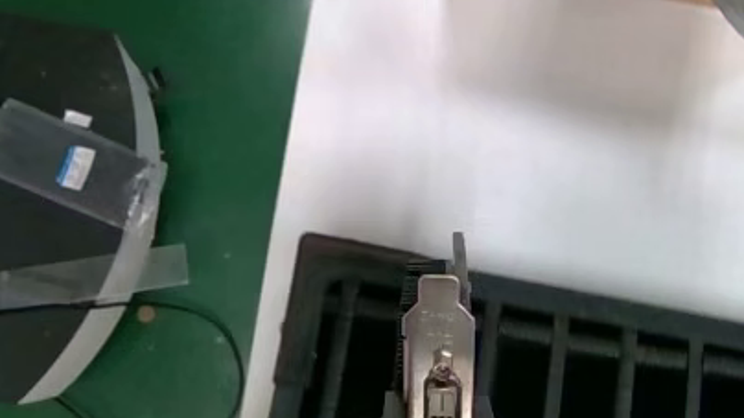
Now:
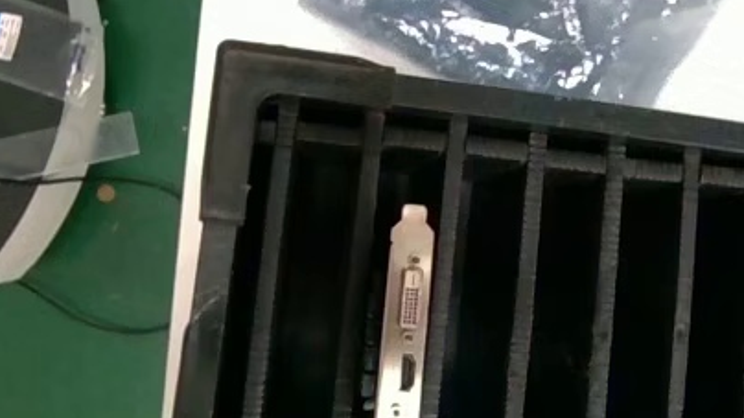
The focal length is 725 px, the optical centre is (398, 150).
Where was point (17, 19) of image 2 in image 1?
[90, 153]
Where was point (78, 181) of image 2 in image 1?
[124, 305]
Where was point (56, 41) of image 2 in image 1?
[123, 174]
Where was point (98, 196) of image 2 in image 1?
[137, 316]
